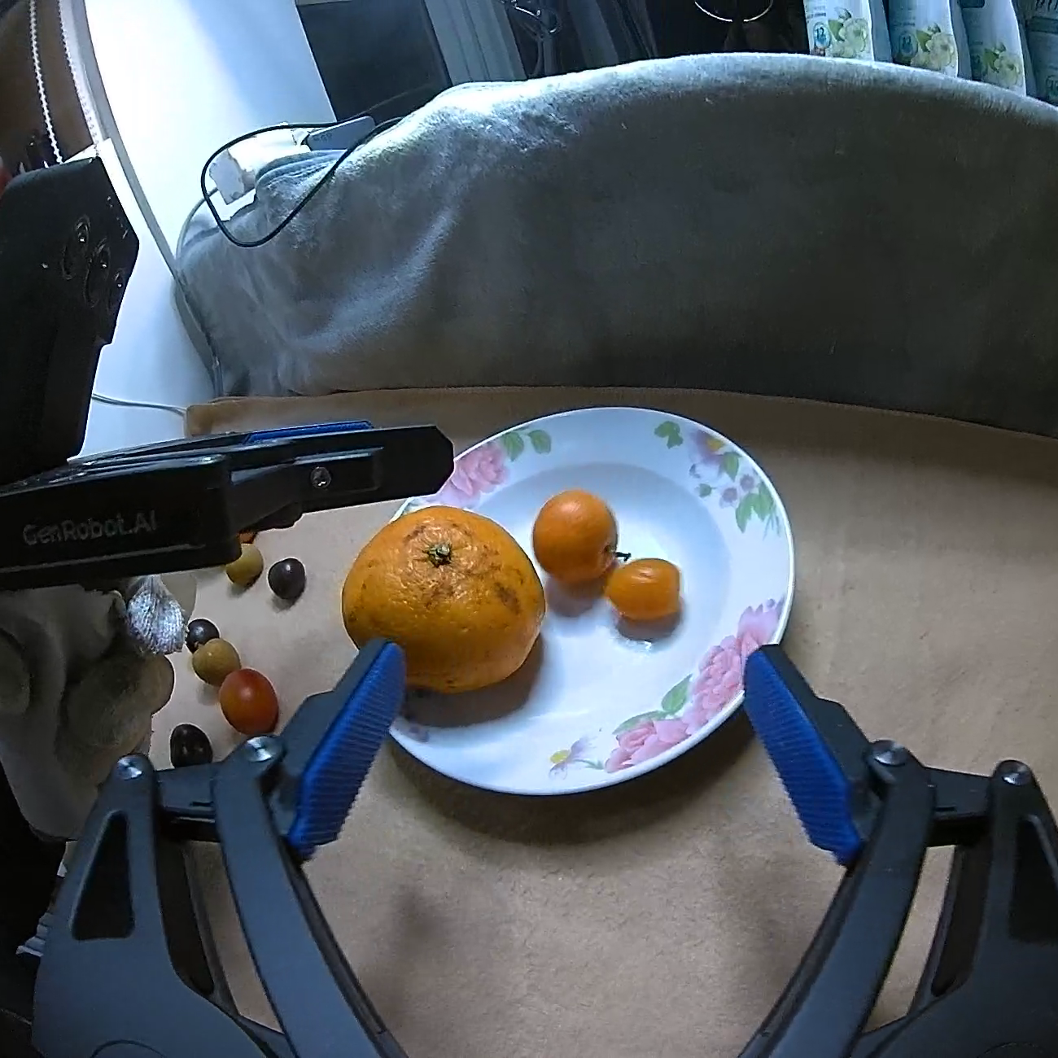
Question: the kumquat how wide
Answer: approximately 29 mm

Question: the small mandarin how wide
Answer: approximately 34 mm

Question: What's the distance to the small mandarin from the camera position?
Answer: approximately 193 mm

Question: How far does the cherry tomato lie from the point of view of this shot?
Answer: approximately 186 mm

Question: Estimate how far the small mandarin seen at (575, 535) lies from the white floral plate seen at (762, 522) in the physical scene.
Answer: approximately 72 mm

